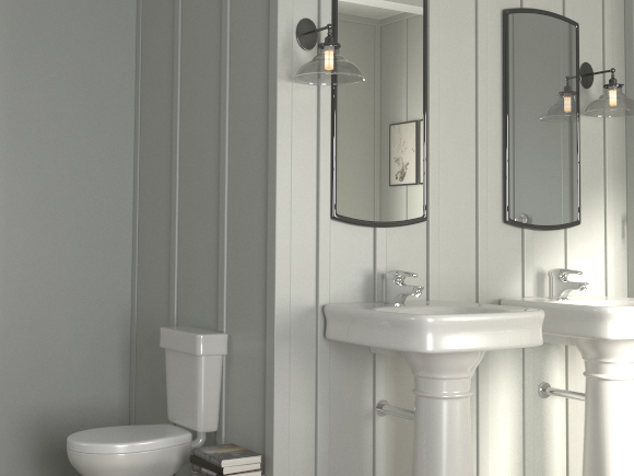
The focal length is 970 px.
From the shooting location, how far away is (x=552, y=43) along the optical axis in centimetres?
388

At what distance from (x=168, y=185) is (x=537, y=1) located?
1.66 m

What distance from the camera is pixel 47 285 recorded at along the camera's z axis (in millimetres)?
3934

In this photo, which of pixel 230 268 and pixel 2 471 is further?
pixel 2 471

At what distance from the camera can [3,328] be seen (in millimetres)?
3838

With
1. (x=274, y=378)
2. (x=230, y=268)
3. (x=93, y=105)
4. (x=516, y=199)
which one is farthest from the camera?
(x=93, y=105)

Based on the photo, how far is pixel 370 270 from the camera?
339 centimetres

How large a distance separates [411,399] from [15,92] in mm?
1973

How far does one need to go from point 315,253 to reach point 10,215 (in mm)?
1365

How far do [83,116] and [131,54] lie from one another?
0.36 m

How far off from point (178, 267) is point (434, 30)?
134 cm

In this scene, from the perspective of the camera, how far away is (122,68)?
4.11 m

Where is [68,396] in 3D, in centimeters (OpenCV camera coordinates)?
(-102, 65, 399)

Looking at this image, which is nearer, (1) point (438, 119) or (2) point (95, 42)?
(1) point (438, 119)

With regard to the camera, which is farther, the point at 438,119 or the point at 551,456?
the point at 551,456

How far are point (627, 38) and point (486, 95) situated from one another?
2.89 ft

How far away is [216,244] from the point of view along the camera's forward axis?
352 centimetres

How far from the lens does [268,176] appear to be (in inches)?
126

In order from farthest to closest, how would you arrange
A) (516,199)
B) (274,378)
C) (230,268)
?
(516,199), (230,268), (274,378)

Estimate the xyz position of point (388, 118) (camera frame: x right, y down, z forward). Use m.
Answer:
(0.25, -0.42, 3.41)

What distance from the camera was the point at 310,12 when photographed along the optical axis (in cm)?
325

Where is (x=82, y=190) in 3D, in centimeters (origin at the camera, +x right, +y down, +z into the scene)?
(-98, -20, 401)

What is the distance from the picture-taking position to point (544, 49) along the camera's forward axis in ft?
12.7
